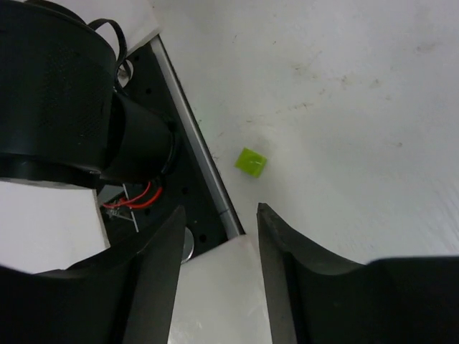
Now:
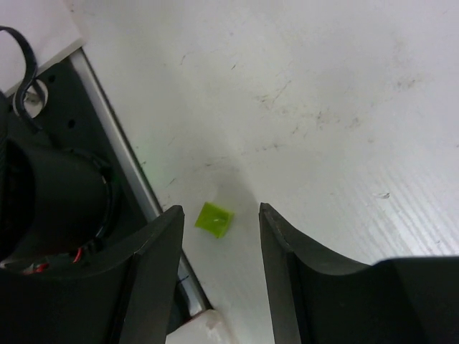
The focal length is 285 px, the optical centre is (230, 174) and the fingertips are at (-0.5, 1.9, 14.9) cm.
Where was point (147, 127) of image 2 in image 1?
[204, 93]
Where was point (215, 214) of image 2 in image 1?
[251, 157]
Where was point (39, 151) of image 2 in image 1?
[130, 103]
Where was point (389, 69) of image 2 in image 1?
[411, 36]
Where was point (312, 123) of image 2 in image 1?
[337, 85]
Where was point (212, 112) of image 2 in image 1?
[255, 79]
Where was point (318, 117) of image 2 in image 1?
[343, 80]
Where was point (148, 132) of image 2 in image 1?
[204, 97]
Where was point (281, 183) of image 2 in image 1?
[307, 135]
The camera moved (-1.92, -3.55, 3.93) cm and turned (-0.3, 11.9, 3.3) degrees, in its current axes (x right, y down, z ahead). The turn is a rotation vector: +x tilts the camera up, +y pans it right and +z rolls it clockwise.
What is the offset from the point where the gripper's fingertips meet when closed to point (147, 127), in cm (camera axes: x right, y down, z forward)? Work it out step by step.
Same point in image 1: (204, 93)
Lens distortion: small
With the camera's turn undone = (204, 93) rotated by (0.3, -11.9, -3.3) degrees = (137, 91)
Disparity in y = 91 − 127 = -36 px
Pixels from centre = 91 − 174 = -83 px
Depth = (focal length × move down − pixels from centre × move ahead) ÷ disparity = (285 × (-3.55) − (-83) × 3.93) ÷ (-36) = (-1011.75 − (-326.19)) ÷ (-36) = -685.56 ÷ (-36) = 19.0 cm
Right of the camera = (x − centre x) × depth ÷ focal length = (147 − 230) × 19.0 ÷ 285 = -5.5 cm
Down from the camera = (y − centre y) × depth ÷ focal length = (127 − 174) × 19.0 ÷ 285 = -3.1 cm
Offset = (right, down, depth) − fingertips = (-5.5, -3.1, 19.0) − (-0.5, 1.9, 14.9) = (-5.0, -5.0, 4.1) cm
Between the fingers? no
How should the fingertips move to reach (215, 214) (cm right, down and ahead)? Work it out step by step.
Same point in image 1: (251, 157)
Lens distortion: small
With the camera's turn undone = (251, 157) rotated by (0.3, -11.9, -3.3) degrees = (190, 156)
Disparity in y = 156 − 214 = -58 px
Pixels from centre = 156 − 174 = -18 px
Depth = (focal length × move down − pixels from centre × move ahead) ÷ disparity = (285 × (-3.55) − (-18) × 3.93) ÷ (-58) = (-1011.75 − (-70.74)) ÷ (-58) = -941.01 ÷ (-58) = 16.2 cm
Right of the camera = (x − centre x) × depth ÷ focal length = (215 − 230) × 16.2 ÷ 285 = -0.9 cm
Down from the camera = (y − centre y) × depth ÷ focal length = (214 − 174) × 16.2 ÷ 285 = 2.3 cm
Offset = (right, down, depth) − fingertips = (-0.9, 2.3, 16.2) − (-0.5, 1.9, 14.9) = (-0.4, 0.4, 1.3) cm
Between the fingers? maybe
